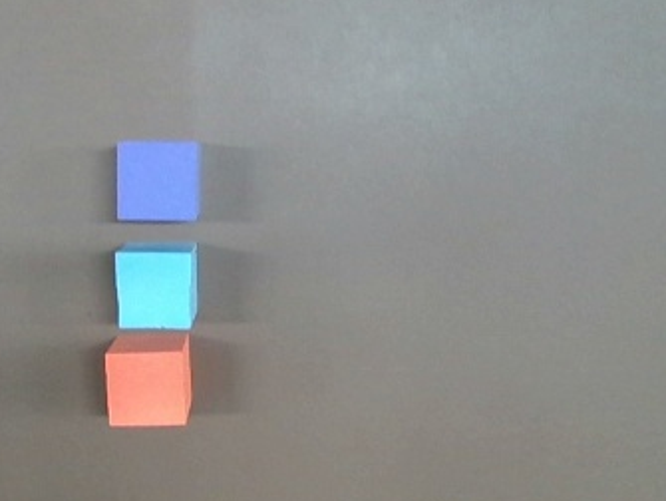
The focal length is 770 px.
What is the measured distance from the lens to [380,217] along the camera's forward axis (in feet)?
2.159

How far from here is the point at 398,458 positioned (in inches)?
27.30

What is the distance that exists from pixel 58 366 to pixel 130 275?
13.5cm

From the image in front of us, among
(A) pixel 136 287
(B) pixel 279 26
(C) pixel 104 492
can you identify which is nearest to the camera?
(A) pixel 136 287

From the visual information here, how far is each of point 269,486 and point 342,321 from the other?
0.539 feet

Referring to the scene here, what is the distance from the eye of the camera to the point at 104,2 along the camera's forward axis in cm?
60.8

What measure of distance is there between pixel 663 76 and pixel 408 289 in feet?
0.878

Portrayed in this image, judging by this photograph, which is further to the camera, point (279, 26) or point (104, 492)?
point (104, 492)

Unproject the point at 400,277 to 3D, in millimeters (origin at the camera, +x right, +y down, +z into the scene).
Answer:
(55, 23, 668)

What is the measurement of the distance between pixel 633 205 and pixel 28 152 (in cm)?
50.8

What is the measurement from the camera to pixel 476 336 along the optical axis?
682 millimetres

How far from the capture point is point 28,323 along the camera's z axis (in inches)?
25.32

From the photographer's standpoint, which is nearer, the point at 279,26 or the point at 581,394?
the point at 279,26

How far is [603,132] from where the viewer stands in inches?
26.17

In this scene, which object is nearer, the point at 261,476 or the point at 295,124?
the point at 295,124

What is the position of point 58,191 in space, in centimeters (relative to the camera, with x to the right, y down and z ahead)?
(-23.3, -5.0, 62.8)

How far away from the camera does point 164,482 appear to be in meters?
0.677

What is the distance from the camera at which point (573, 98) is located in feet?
2.158

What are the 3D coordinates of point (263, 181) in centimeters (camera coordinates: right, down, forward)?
(-6.0, -5.7, 64.4)

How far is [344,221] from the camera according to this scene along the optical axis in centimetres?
65.6

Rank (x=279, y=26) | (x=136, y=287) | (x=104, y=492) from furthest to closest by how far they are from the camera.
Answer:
(x=104, y=492)
(x=279, y=26)
(x=136, y=287)

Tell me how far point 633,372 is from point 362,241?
0.855 feet

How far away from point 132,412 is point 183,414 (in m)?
0.042
